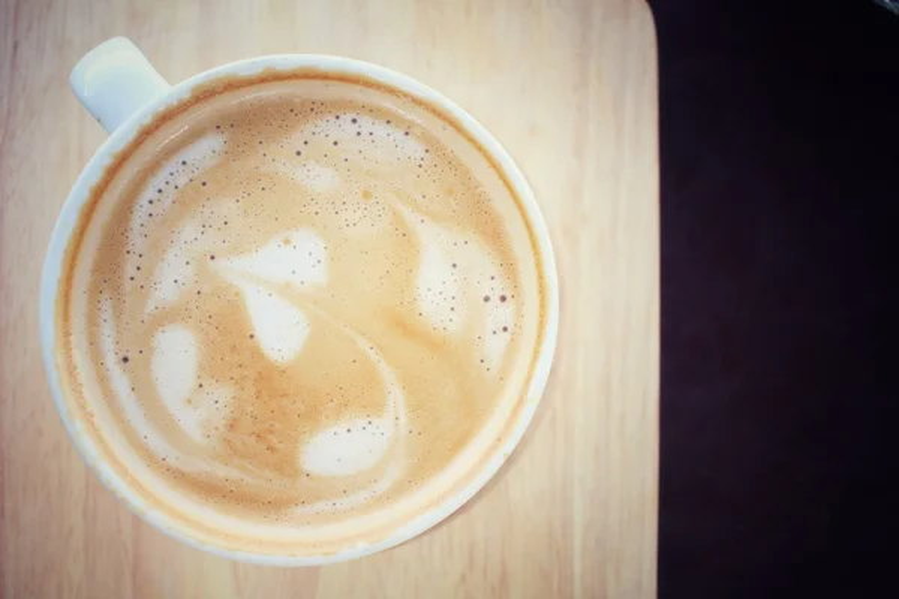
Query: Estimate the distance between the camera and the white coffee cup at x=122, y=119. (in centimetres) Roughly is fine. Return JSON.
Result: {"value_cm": 19}
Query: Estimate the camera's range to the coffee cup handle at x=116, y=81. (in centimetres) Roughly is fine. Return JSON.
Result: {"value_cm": 18}
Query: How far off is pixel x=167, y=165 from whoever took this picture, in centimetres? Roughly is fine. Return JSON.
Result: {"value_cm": 20}
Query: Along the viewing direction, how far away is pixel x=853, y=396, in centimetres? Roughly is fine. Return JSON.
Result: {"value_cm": 23}
